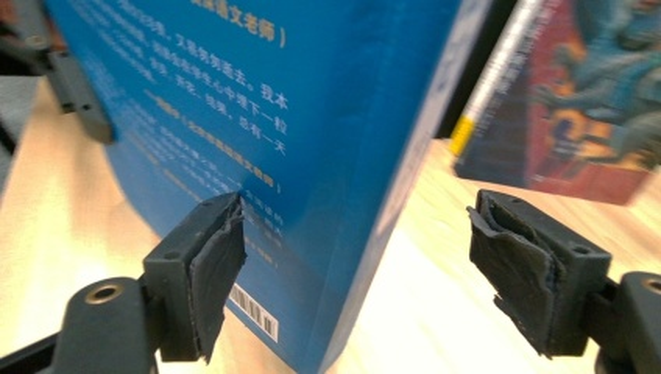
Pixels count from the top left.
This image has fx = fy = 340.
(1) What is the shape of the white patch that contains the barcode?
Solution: Rectangular
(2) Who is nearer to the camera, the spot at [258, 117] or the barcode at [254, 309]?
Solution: spot at [258, 117]
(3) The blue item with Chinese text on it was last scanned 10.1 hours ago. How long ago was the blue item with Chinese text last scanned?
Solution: 10.1 hours ago
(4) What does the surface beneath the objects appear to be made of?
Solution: The surface appears to be made of light-coloured wood or a wood-like laminate.
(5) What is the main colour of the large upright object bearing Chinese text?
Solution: Blue
